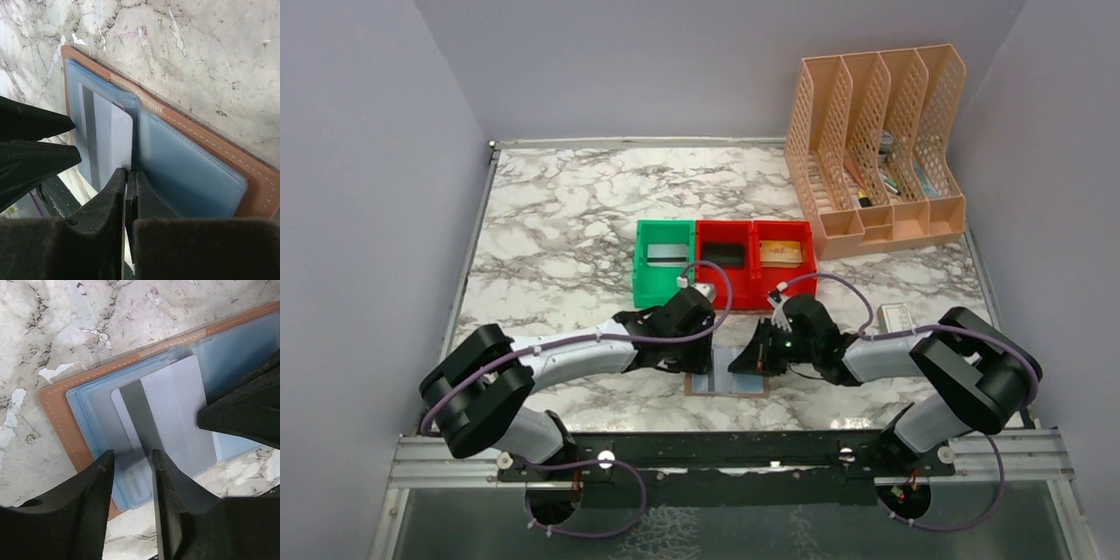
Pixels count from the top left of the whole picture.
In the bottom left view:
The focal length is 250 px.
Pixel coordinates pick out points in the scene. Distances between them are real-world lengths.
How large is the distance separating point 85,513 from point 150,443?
0.091m

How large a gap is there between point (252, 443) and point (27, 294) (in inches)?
7.15

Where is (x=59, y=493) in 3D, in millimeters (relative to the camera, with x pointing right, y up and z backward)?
(-26, -24, -82)

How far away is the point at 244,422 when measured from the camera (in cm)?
14.9

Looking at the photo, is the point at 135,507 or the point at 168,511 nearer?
the point at 168,511

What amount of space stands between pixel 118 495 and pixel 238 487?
0.363 feet

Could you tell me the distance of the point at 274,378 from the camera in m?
0.124

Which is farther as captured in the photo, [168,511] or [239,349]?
[239,349]

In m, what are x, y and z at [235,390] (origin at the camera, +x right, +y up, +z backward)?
(0.055, 0.017, -0.145)

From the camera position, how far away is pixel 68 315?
12.6cm

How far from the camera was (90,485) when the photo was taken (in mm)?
90

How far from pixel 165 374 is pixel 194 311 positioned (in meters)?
0.040

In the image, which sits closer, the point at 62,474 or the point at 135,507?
the point at 62,474

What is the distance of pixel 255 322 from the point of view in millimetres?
158

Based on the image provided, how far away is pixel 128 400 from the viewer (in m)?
0.147

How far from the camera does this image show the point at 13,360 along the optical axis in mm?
125

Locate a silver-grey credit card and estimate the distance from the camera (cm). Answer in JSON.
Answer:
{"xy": [170, 411], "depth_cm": 15.8}

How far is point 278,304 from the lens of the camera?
0.525 feet
